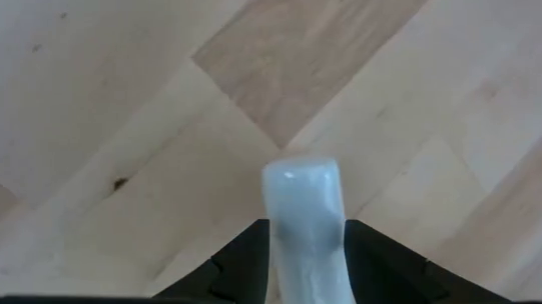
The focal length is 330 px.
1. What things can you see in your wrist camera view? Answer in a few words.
A pale rounded object, black gripper fingers, a wooden surface
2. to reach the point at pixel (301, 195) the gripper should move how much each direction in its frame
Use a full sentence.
Head 0.1 in to the left, 0.4 in up and 0.3 in forward.
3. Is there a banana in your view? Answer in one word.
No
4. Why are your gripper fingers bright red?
They aren't red; the gripper fingers are black.
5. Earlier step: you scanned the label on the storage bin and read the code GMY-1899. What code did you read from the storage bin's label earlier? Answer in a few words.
GMY-1899
